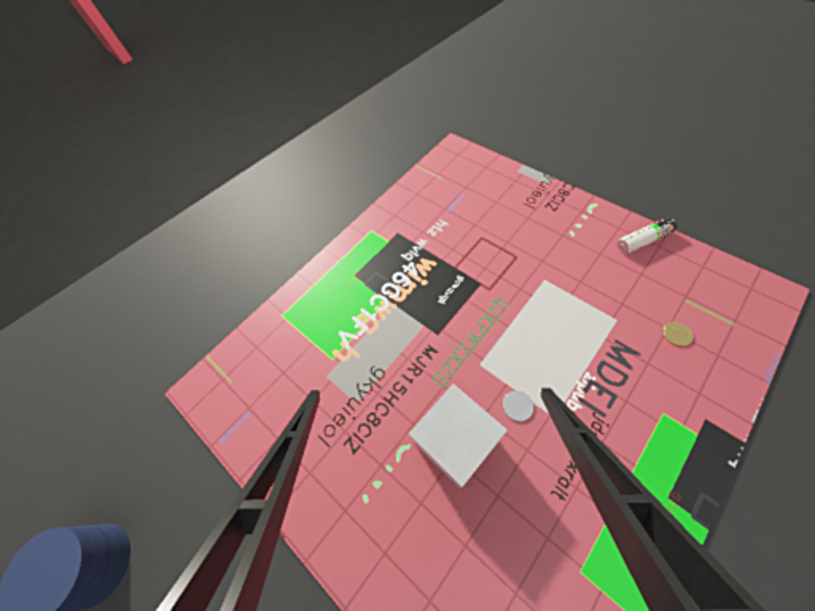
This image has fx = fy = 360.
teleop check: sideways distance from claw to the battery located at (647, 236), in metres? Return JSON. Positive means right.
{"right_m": 0.198}
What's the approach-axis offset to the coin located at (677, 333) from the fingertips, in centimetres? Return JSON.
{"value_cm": 12.2}
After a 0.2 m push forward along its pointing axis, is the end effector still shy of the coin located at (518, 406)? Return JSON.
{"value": false}
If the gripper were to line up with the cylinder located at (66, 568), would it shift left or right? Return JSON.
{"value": "left"}
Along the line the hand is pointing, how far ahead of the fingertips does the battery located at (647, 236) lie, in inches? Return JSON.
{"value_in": 7.2}
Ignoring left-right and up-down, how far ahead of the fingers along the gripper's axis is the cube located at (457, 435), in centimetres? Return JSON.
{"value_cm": 4.7}
